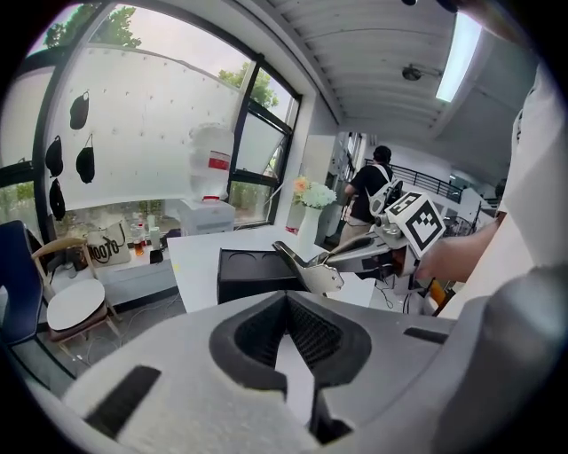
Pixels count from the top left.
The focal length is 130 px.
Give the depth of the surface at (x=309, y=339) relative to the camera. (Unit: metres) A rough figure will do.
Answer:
0.07 m
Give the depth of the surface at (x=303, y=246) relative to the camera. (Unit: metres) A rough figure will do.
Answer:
0.64 m
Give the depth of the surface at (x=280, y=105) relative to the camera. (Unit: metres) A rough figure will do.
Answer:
1.60 m
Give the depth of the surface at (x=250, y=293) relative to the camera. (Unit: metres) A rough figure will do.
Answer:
0.32 m
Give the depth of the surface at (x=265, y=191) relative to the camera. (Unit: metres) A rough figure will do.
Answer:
2.11 m
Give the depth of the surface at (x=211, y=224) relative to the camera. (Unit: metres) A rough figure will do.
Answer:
0.78 m
